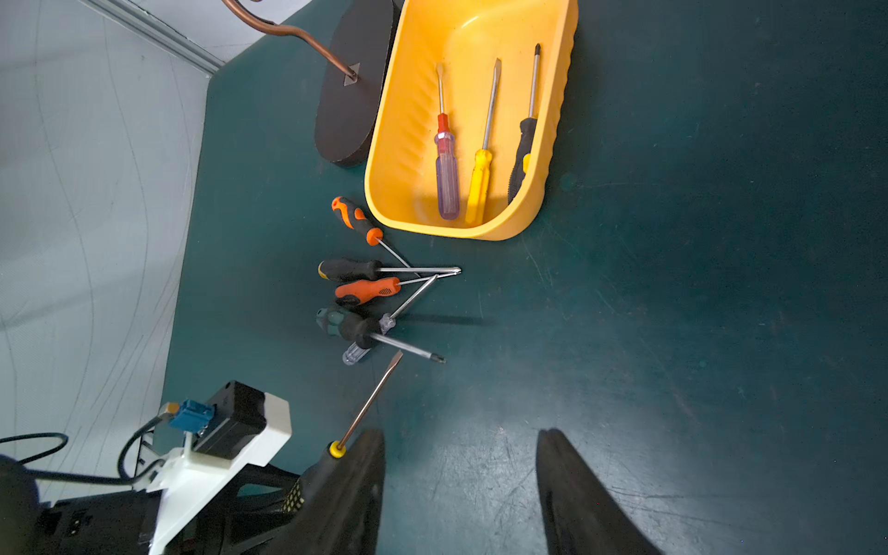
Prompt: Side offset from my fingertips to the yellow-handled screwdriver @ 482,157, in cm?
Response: right: 3.2 cm

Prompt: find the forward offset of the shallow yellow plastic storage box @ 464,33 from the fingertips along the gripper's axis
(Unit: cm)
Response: 35.2 cm

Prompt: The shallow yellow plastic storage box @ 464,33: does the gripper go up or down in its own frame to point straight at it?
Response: up

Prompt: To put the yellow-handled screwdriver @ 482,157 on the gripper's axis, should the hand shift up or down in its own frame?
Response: up

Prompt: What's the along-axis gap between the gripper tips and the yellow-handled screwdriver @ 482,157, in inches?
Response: 9.7 in

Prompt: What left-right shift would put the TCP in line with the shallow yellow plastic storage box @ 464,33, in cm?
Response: right: 1.6 cm

